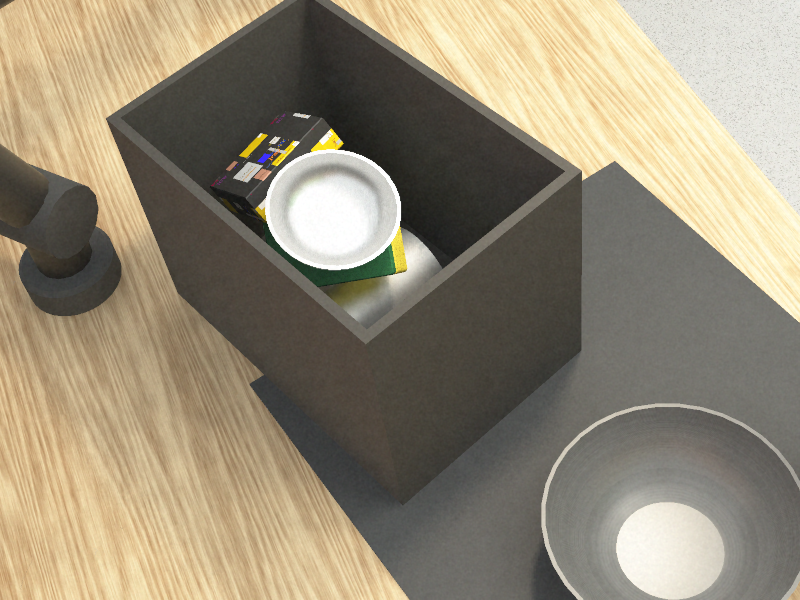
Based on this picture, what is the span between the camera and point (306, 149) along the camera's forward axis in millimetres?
1000

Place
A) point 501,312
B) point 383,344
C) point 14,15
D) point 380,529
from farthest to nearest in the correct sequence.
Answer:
1. point 14,15
2. point 380,529
3. point 501,312
4. point 383,344

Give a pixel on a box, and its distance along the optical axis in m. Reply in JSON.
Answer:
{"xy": [270, 159], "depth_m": 1.004}

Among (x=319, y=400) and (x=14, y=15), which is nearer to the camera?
(x=319, y=400)

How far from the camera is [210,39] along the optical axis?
1347 mm

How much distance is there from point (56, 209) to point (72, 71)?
13.25 inches

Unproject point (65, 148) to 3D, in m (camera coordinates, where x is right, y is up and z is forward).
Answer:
(-0.331, 0.150, 1.274)

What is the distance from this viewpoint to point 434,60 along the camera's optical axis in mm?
1291

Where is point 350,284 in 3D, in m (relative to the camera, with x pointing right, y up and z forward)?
(-0.040, 0.013, 1.040)

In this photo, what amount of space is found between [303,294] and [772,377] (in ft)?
1.327

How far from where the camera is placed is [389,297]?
103.7 centimetres

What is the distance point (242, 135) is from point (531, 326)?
11.71 inches

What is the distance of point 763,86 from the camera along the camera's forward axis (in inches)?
96.28

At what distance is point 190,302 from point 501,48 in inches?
16.33

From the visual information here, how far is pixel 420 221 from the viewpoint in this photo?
1134 millimetres

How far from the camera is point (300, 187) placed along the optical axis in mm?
978

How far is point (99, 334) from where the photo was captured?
1131mm

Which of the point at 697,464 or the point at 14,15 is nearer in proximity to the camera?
the point at 697,464
